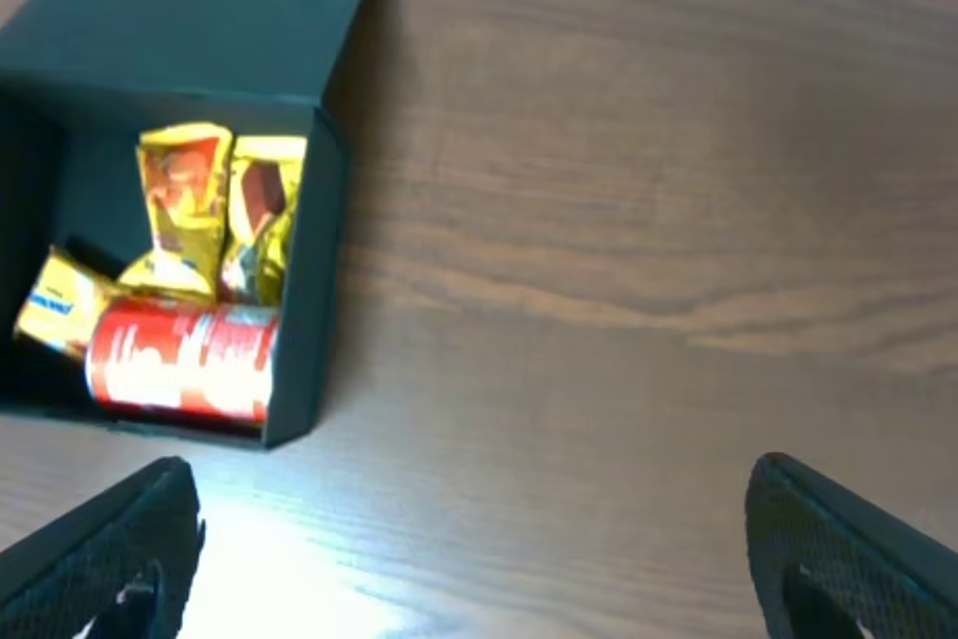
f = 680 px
Suppose a sheet of paper hides the photo's left half. Would most of the yellow foil packet at (75, 293) be hidden?
Yes
If the photo were read like a map with north at the top, which of the crinkled yellow snack packet at (181, 150) or the yellow foil packet at (75, 293) would be further north?
The crinkled yellow snack packet
